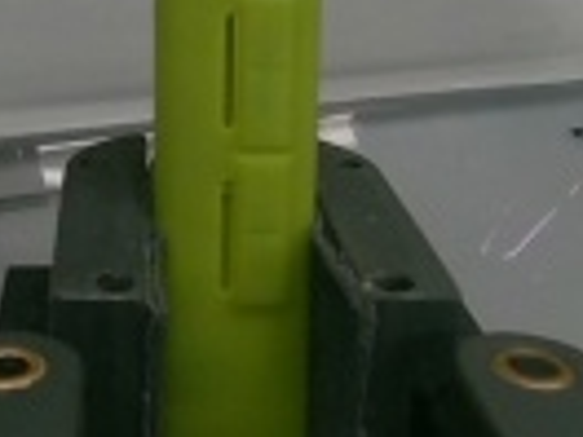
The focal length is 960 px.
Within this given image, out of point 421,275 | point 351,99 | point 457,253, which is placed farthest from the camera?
point 351,99

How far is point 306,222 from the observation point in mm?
92

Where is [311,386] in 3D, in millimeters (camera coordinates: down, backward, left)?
(16, -92, -1)

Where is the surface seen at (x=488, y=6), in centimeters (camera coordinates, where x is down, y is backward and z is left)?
(-6.4, -30.0, -5.8)

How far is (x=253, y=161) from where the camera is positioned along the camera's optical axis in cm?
9.0

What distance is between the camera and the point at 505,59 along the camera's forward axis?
29.1cm

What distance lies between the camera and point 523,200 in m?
0.260

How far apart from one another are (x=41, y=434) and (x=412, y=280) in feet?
0.114

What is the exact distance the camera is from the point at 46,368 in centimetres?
7.0

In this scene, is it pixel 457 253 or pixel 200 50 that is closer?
pixel 200 50

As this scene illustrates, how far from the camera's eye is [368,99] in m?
0.267

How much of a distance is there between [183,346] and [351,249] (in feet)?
0.059

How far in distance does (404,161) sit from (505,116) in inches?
1.53

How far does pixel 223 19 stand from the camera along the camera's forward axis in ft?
0.286

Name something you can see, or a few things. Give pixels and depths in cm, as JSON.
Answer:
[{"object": "green phone case", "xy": [240, 77], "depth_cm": 8.8}]

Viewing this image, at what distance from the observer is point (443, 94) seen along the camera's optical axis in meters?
0.277

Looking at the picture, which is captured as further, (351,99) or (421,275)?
(351,99)

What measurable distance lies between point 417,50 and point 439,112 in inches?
0.77
